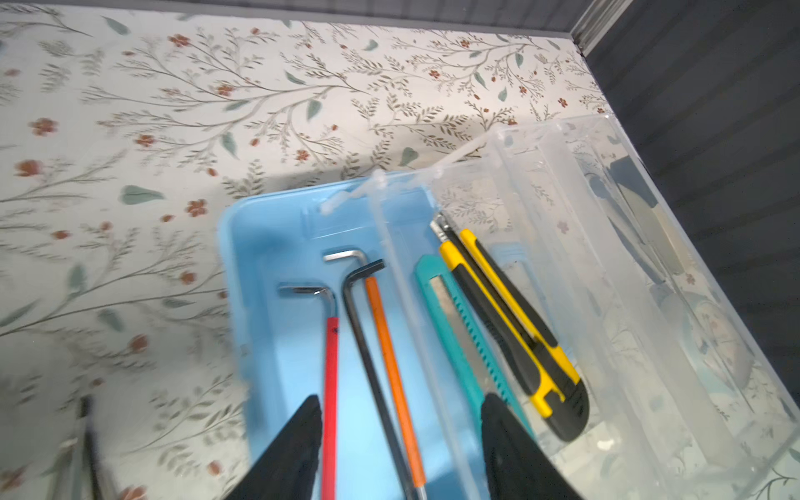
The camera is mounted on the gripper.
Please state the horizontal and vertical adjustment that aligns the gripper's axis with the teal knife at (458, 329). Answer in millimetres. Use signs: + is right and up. (+41, -40)
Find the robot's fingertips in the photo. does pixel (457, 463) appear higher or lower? lower
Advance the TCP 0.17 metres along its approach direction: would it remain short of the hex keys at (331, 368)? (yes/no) no
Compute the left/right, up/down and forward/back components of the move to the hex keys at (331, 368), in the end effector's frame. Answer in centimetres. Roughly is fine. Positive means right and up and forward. (-5, -9, +10)
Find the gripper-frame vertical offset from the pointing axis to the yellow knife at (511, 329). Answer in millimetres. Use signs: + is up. -41
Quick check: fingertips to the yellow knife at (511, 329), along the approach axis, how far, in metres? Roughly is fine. 0.08
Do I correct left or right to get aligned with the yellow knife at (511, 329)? right
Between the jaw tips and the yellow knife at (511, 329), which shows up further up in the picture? the yellow knife at (511, 329)
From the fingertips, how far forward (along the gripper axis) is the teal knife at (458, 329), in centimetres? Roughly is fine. 8
